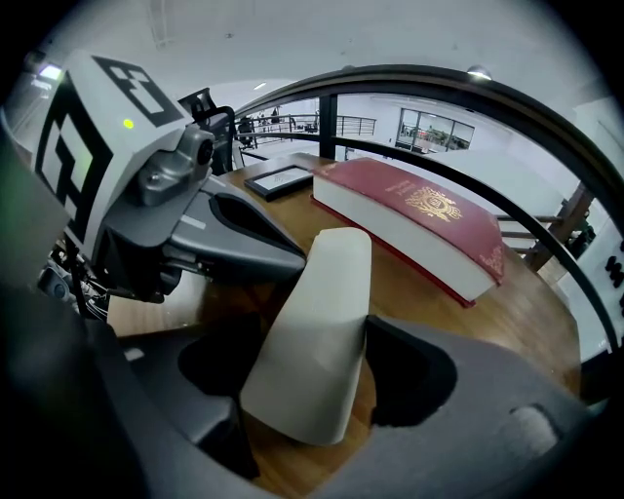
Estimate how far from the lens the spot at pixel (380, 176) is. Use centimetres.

20.4cm.

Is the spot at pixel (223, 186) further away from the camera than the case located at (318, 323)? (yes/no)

Yes.

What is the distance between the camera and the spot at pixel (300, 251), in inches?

4.9in.

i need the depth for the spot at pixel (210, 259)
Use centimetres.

7.2cm.

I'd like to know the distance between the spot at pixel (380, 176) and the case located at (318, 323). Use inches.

8.7in.

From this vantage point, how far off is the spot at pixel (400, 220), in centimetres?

14.1cm.

